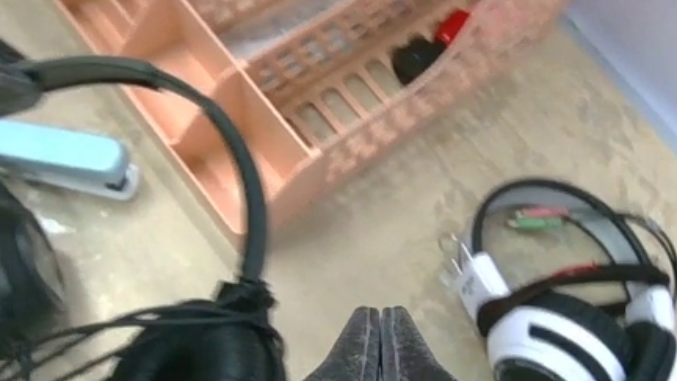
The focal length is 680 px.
[request] To get the white-and-black headset @ <597, 373> centred in the shot as soon as possible, should the camera turn right or left?
[reply] Right
[request] Moving from the slim all-black headset @ <196, 378> to the white-and-black headset @ <597, 373>, does the horizontal pixel coordinate increase?
[reply] Yes
